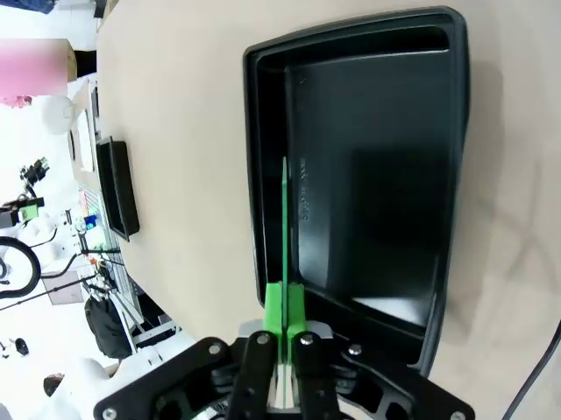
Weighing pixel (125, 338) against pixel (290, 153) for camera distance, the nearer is pixel (290, 153).
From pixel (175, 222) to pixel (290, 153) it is nine inches.
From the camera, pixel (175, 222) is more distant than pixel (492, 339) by ten inches.
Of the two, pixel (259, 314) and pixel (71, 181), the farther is pixel (71, 181).
